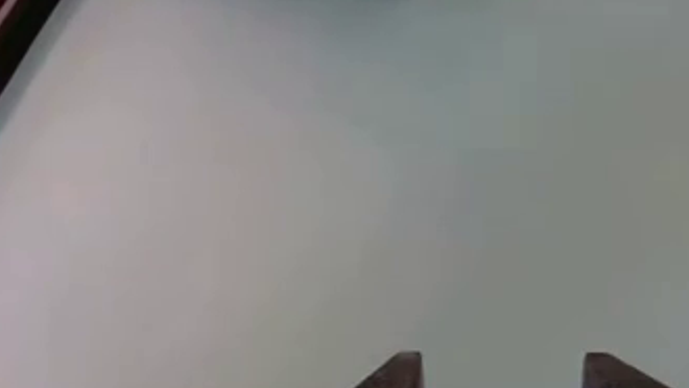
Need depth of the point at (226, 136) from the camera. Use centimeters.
About 31.9 cm
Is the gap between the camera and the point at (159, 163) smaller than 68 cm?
Yes
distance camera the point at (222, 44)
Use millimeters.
About 342 mm
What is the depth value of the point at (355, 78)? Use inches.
About 11.9 in
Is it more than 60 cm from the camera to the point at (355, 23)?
No
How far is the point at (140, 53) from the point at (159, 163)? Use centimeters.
About 6.7 cm
